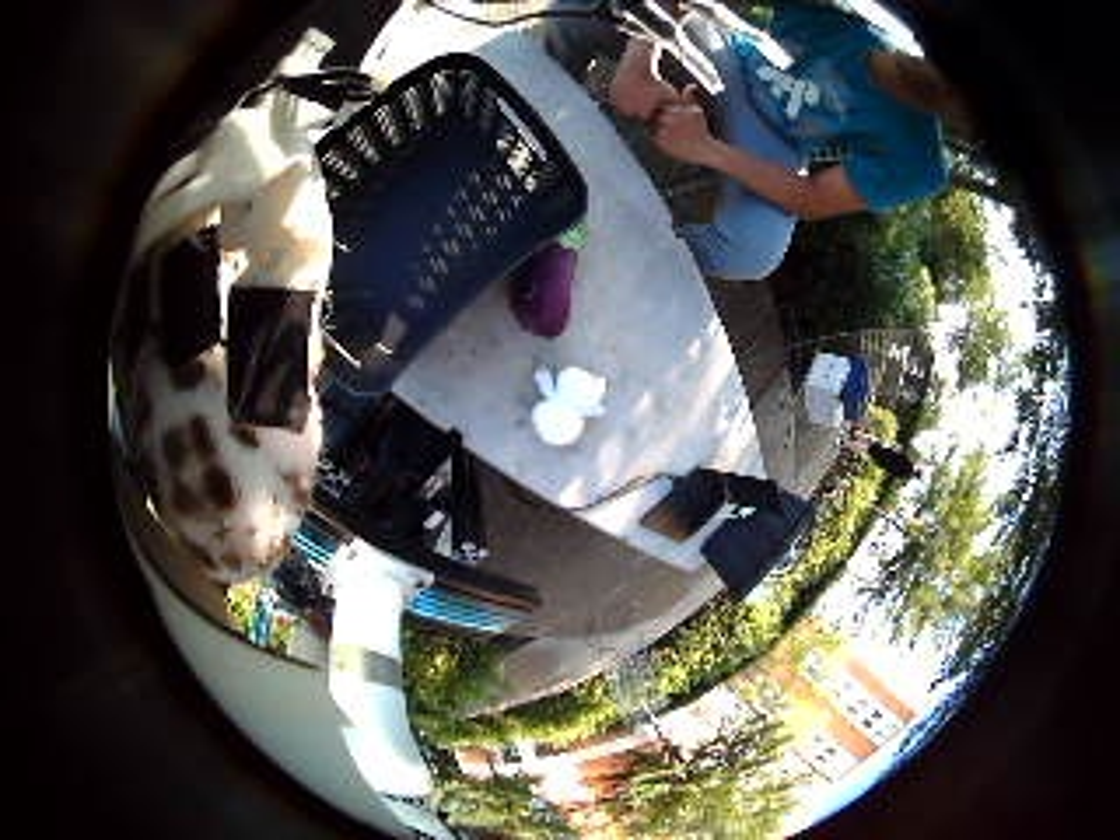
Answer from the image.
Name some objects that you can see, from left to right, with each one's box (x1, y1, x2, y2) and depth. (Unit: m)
1. purple eggplant: [511, 242, 578, 340]; 0.328 m
2. white plush toy: [532, 368, 606, 448]; 0.425 m
3. black bag: [700, 476, 816, 595]; 0.840 m

